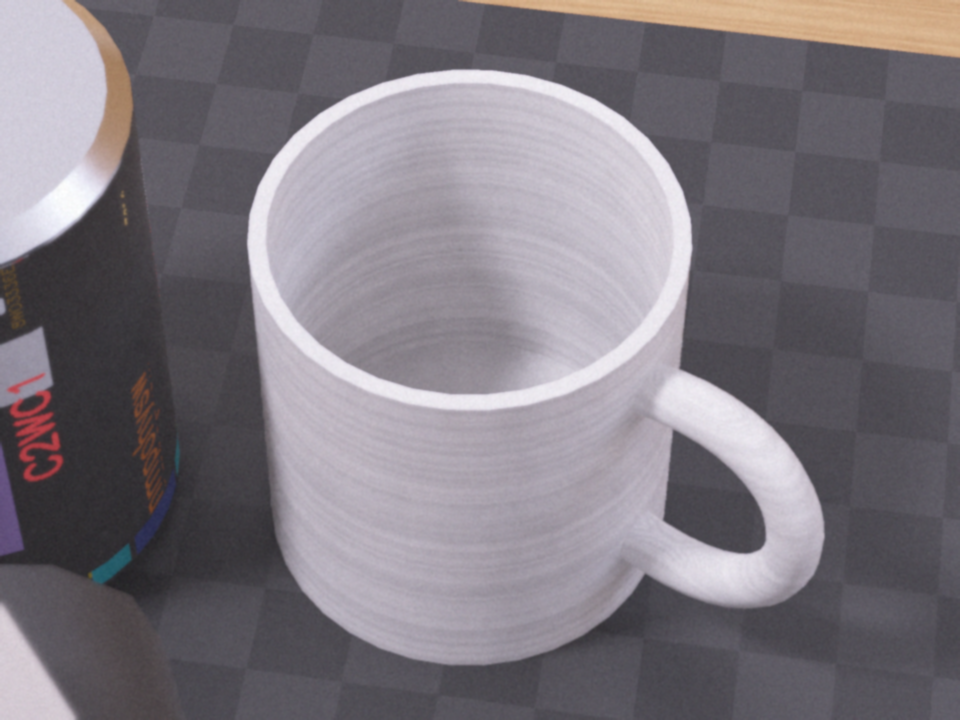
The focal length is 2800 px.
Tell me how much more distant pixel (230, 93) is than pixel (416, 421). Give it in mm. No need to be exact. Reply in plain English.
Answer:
The offset in depth of pixel (230, 93) relative to pixel (416, 421) is 149 mm.
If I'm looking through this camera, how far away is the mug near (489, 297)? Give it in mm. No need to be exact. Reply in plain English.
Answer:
The depth of the mug near (489, 297) is 560 mm.
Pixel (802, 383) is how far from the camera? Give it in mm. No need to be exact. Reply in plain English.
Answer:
Pixel (802, 383) lies at roughly 571 mm from the camera.
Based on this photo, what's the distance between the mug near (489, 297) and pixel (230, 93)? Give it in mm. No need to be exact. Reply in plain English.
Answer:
The distance from the mug near (489, 297) to pixel (230, 93) is 94 mm.
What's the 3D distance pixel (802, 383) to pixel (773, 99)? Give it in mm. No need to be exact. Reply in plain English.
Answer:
Pixel (802, 383) and pixel (773, 99) sit about 79 mm from each other.
